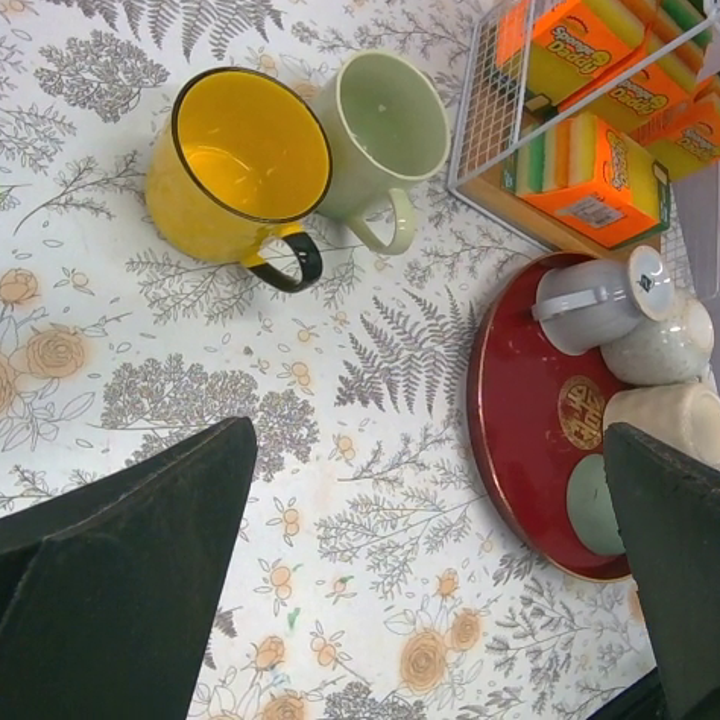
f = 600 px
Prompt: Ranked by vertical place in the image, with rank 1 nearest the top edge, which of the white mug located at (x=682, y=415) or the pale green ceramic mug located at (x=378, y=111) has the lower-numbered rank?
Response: The pale green ceramic mug

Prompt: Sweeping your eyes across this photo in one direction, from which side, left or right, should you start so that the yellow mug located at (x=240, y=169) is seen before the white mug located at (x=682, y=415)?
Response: Left

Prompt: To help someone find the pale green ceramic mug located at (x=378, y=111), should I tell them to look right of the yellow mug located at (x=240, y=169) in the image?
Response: Yes

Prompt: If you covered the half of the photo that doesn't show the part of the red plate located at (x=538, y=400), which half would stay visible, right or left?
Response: Right

